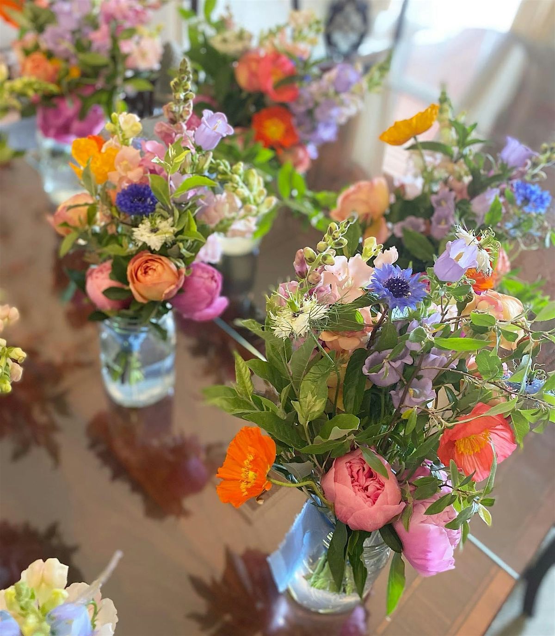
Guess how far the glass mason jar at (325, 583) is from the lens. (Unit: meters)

0.773m from the camera.

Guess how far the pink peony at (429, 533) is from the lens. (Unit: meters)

0.642m from the camera.

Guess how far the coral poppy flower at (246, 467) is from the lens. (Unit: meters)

0.638m from the camera.

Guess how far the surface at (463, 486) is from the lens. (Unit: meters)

0.622m from the camera.

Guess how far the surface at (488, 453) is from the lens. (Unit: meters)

0.636m from the camera.

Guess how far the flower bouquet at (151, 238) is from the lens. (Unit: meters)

0.748m from the camera.

